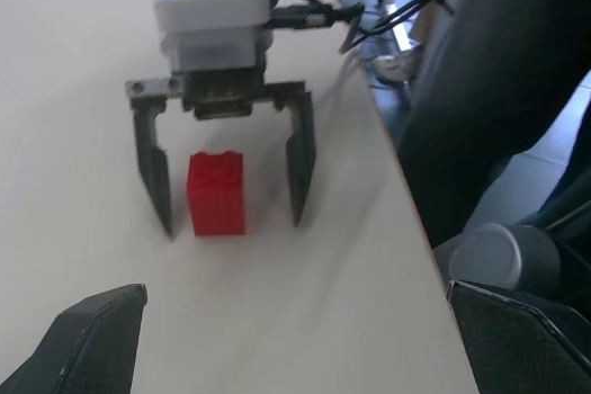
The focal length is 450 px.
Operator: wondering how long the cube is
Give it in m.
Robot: 0.046 meters.
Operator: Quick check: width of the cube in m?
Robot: 0.030 meters.
